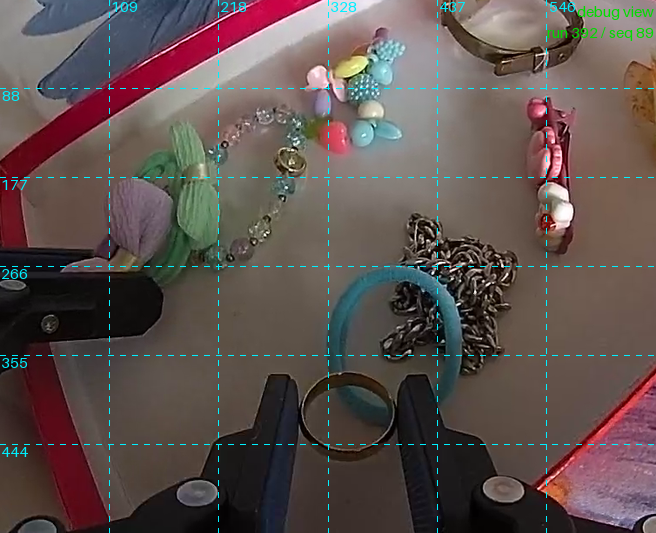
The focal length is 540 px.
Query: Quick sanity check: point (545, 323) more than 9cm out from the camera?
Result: yes
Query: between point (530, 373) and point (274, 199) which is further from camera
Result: point (274, 199)
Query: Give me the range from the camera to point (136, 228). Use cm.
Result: 15.7cm
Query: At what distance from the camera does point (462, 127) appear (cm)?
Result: 18.1cm
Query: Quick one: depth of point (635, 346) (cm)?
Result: 12.5cm
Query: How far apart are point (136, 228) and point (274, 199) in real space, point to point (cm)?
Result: 4.8cm
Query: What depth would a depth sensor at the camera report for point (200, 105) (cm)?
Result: 22.1cm
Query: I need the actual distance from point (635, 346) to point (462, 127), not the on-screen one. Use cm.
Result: 9.7cm
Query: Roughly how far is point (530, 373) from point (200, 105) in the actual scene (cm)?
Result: 17.2cm
